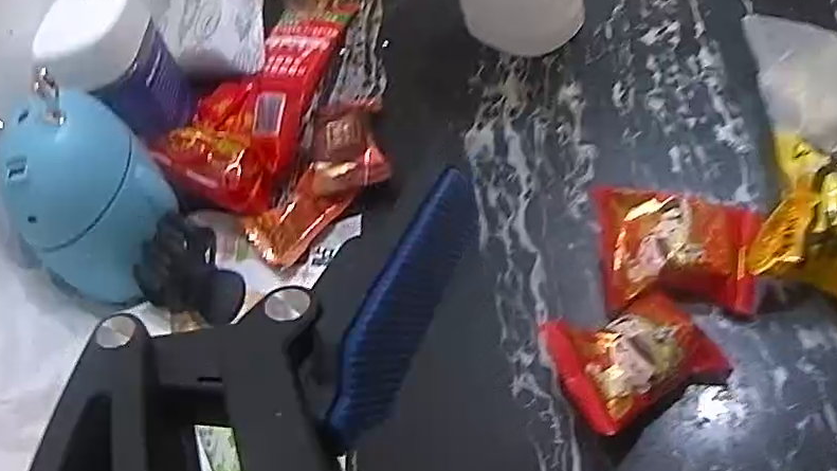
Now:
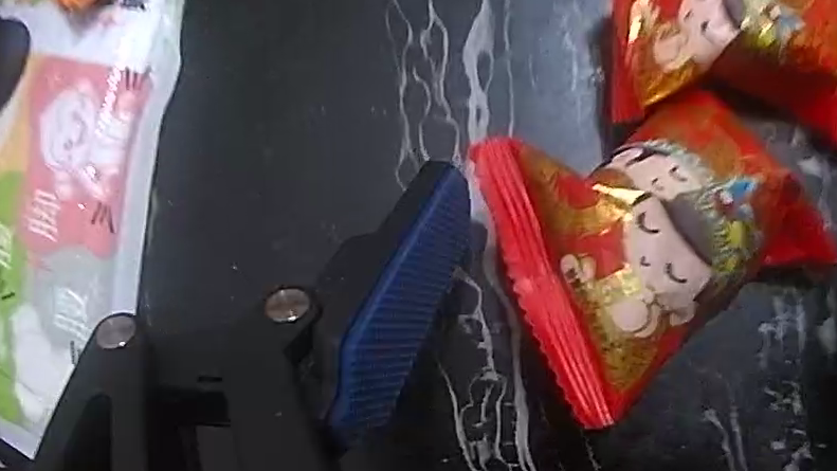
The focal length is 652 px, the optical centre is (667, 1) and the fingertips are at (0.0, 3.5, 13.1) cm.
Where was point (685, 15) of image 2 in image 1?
[640, 254]
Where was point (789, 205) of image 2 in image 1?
[699, 340]
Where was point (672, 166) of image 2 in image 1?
[632, 323]
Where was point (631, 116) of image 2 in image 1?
[619, 306]
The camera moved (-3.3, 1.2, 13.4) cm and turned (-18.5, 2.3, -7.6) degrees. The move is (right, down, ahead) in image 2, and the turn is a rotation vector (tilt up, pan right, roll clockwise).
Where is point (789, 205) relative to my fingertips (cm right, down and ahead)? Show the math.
Match in image 1: (699, 340)
Lens distortion: large, but it has little effect on this depth
Corrected for the turn = (699, 340) rotated by (18.5, -2.3, 7.6) degrees = (643, 104)
Disparity in x = 643 - 789 = -146 px
Pixels from centre = 643 - 667 = -24 px
Depth = (focal length × move right - pixels from centre × move ahead) / disparity = (652 × (-3.3) - (-24) × 13.4) / (-146) = (-2151.6 - (-321.6)) / (-146) = -1830 / (-146) = 12.5 cm
Right of the camera ≈ 2.5 cm
Down from the camera ≈ 4.1 cm
From the fingertips = (right, down, depth) - fingertips = (2.5, 4.1, 12.5) - (0.0, 3.5, 13.1) = (2.5, 0.6, -0.6) cm
Between the fingers? maybe
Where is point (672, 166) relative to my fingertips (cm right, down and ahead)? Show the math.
Match in image 1: (632, 323)
Lens distortion: too large to triangulate
Depth ≈ 10.4 cm
Right of the camera = (x - centre x) × depth / focal length = (672 - 667) × 10.4 / 652 = 0.1 cm
Down from the camera = (y - centre y) × depth / focal length = (166 - 1) × 10.4 / 652 = 2.6 cm
From the fingertips = (right, down, depth) - fingertips = (0.1, 2.6, 10.4) - (0.0, 3.5, 13.1) = (0.1, -0.9, -2.7) cm
Between the fingers? maybe
